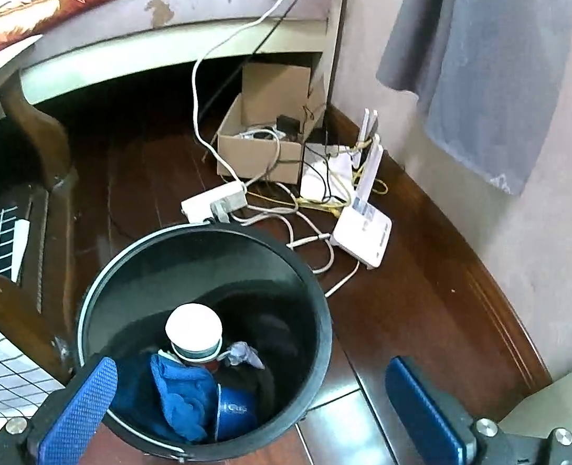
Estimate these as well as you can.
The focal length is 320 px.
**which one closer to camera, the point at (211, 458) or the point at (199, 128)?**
Looks like the point at (211, 458).

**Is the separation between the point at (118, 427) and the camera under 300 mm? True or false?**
true

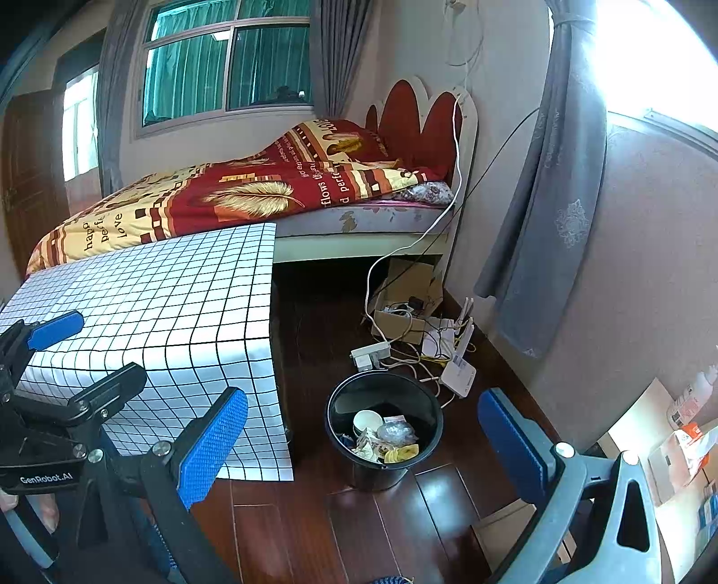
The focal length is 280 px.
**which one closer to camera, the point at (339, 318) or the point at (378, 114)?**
Looks like the point at (339, 318).

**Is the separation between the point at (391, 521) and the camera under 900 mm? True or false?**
true

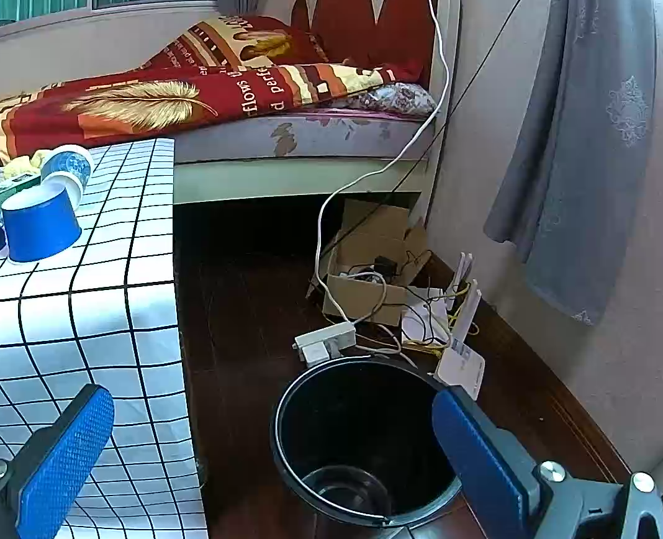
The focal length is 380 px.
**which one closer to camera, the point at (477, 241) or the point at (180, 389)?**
Looks like the point at (180, 389).

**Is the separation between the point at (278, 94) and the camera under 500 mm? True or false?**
false

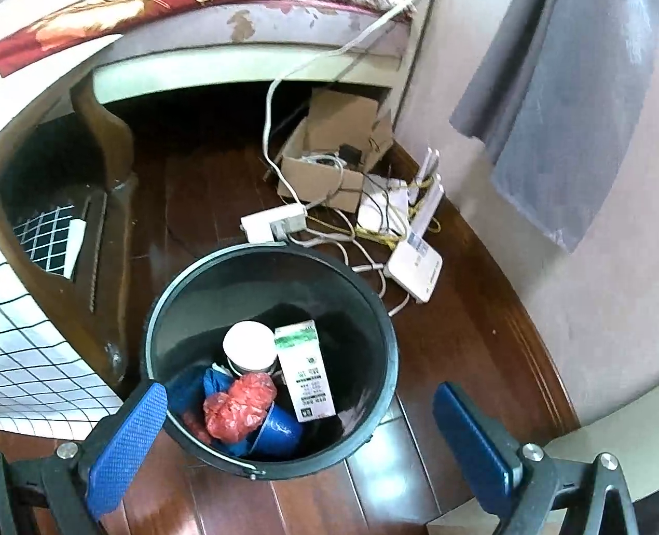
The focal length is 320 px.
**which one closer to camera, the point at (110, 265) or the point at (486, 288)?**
Looks like the point at (110, 265).

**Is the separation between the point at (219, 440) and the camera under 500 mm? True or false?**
true

